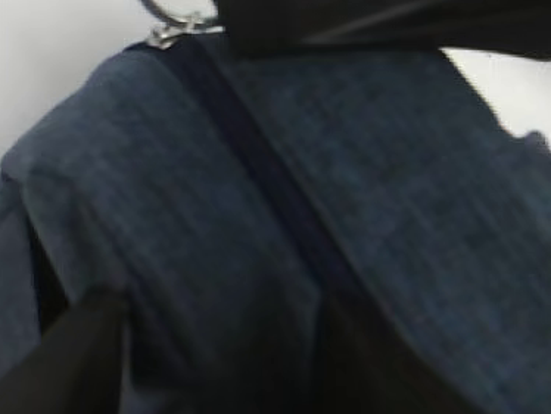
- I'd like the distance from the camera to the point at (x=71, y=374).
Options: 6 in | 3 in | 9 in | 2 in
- 3 in
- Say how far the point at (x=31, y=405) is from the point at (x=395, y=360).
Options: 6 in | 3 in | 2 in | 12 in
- 2 in
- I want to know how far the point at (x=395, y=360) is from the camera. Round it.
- 4 in
